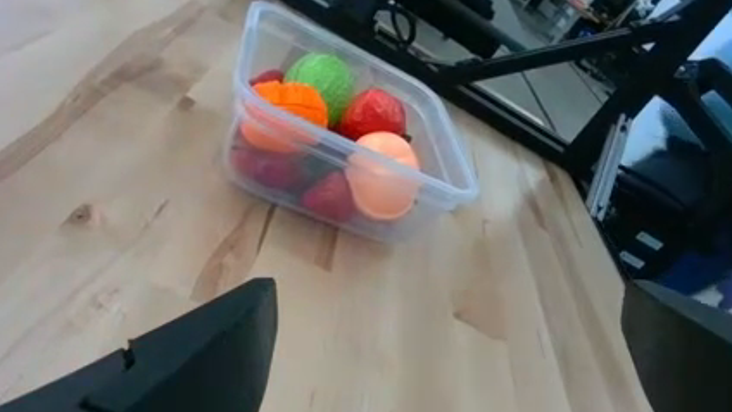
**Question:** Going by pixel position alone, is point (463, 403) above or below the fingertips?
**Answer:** below

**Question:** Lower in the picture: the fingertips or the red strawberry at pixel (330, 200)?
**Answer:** the fingertips

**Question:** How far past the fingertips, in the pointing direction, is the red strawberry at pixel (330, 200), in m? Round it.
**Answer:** 0.22

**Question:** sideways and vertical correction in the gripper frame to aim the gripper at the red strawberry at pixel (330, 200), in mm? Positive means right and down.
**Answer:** [-54, 57]

